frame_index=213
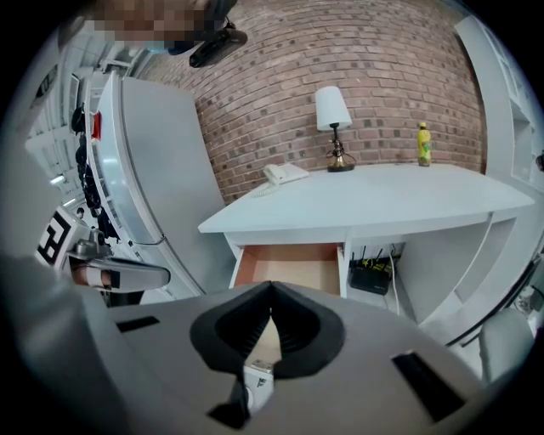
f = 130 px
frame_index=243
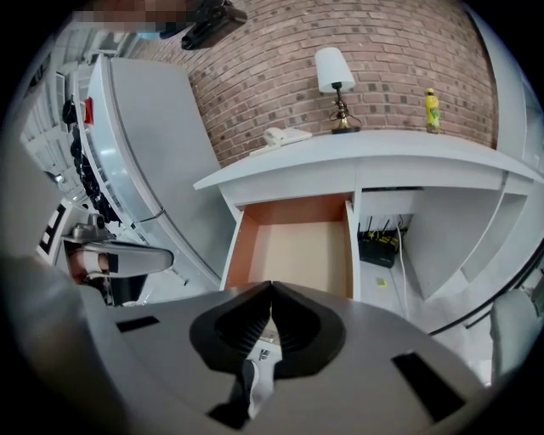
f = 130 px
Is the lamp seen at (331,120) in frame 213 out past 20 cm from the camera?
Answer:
yes
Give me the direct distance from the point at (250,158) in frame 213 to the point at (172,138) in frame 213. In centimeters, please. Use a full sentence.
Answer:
A string stretched from the point at (250,158) in frame 213 to the point at (172,138) in frame 213 would measure 47.5 cm.
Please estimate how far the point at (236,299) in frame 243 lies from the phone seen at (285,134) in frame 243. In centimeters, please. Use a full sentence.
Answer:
In the real scene, the point at (236,299) in frame 243 and the phone seen at (285,134) in frame 243 are separated by 55.1 cm, point to point.
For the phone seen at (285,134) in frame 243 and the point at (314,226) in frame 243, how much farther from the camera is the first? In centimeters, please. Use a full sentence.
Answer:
The distance from the camera to the phone seen at (285,134) in frame 243 exceeds that to the point at (314,226) in frame 243 by 7.8 cm.
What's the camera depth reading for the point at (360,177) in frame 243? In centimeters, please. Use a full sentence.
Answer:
The point at (360,177) in frame 243 appears at a camera distance of 20.5 cm.
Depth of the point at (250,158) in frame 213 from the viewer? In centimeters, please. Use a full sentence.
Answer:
In camera coordinates, the point at (250,158) in frame 213 has a depth of 78.8 cm.
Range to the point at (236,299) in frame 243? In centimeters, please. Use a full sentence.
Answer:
The image puts the point at (236,299) in frame 243 at a depth of 7.6 cm.
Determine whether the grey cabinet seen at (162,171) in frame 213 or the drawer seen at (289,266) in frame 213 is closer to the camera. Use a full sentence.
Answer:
The nearer to the camera, of the grey cabinet seen at (162,171) in frame 213 and the drawer seen at (289,266) in frame 213, is the drawer.
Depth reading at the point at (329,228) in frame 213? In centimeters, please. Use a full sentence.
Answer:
The estimated depth of the point at (329,228) in frame 213 from the camera is 25.2 cm.
